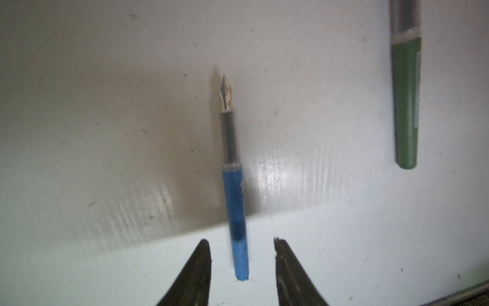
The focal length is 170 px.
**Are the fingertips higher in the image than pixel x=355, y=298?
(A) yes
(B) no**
(A) yes

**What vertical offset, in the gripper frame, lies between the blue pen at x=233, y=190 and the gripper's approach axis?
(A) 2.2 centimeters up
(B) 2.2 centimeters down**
(A) 2.2 centimeters up

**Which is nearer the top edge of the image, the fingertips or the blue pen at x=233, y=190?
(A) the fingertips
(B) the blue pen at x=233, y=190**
(B) the blue pen at x=233, y=190

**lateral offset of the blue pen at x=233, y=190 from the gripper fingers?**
0.6 centimeters to the left

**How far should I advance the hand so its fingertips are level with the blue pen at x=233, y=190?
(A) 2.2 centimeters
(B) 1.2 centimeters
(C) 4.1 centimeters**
(A) 2.2 centimeters

